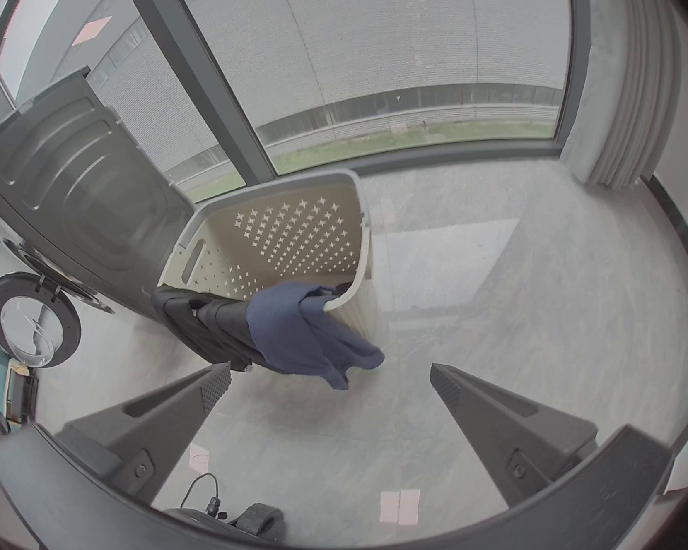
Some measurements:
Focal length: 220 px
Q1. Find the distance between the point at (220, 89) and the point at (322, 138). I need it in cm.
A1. About 46.1 centimeters

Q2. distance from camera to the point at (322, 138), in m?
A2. About 0.812 meters

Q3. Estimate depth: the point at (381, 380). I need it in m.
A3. About 0.488 meters

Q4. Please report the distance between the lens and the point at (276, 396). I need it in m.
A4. About 0.516 meters

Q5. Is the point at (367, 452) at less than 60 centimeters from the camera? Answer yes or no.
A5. Yes

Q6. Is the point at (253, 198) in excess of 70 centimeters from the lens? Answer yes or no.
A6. No

